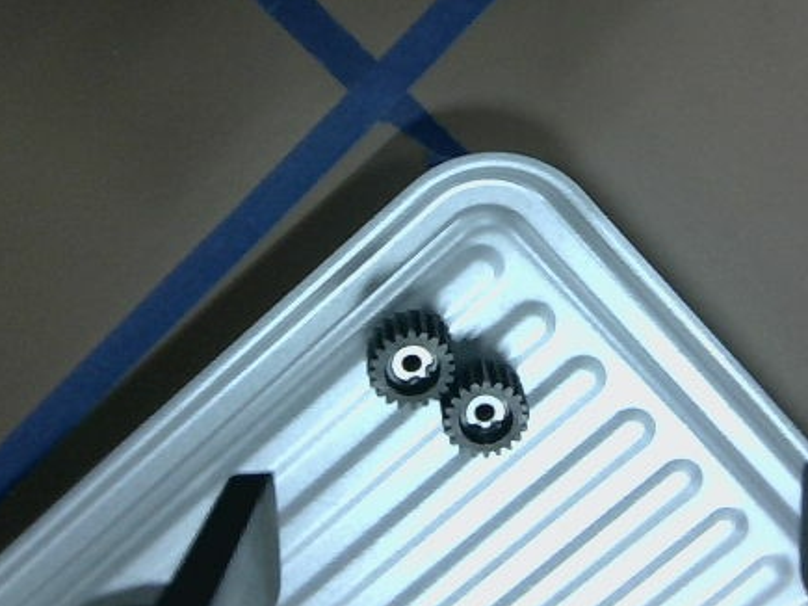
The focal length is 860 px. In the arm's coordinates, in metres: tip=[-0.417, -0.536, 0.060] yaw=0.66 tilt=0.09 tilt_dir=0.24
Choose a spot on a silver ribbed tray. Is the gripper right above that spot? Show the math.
Silver ribbed tray: at (645, 497)
Spot straight below the gripper: (503, 386)
Offset right in the picture ~ 0.038 m
Offset up in the picture ~ -0.037 m
Picture right, in the arm's axes = (cos(yaw), sin(yaw)) = (cos(0.66), sin(0.66)) = (0.790, 0.613)
Picture up, in the arm's axes = (-sin(yaw), cos(yaw)) = (-0.613, 0.790)
Move = offset right * picture right + offset up * picture up = 0.038 * (0.790, 0.613) + (-0.037) * (-0.613, 0.790) = (0.053, -0.006) m
Target = tip + move = (-0.417, -0.536) + (0.053, -0.006) = (-0.364, -0.542) m
Length of the move = sqrt(0.053**2 + (-0.006)**2) = 0.053 m
Lined up (within 0.02 m)? 0.053 >= 0.02, so no
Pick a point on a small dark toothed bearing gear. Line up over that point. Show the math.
Small dark toothed bearing gear: at (411, 354)
Spot straight below the gripper: (503, 386)
Offset right in the picture ~ -0.022 m
Offset up in the picture ~ 0.009 m
Picture right, in the arm's axes = (cos(yaw), sin(yaw)) = (cos(0.66), sin(0.66)) = (0.790, 0.613)
Picture up, in the arm's axes = (-sin(yaw), cos(yaw)) = (-0.613, 0.790)
Move = offset right * picture right + offset up * picture up = -0.022 * (0.790, 0.613) + 0.009 * (-0.613, 0.790) = (-0.023, -0.006) m
Target = tip + move = (-0.417, -0.536) + (-0.023, -0.006) = (-0.440, -0.542) m
Length of the move = sqrt((-0.023)**2 + (-0.006)**2) = 0.024 m
Lined up already (within 0.02 m)? 0.024 >= 0.02, so no
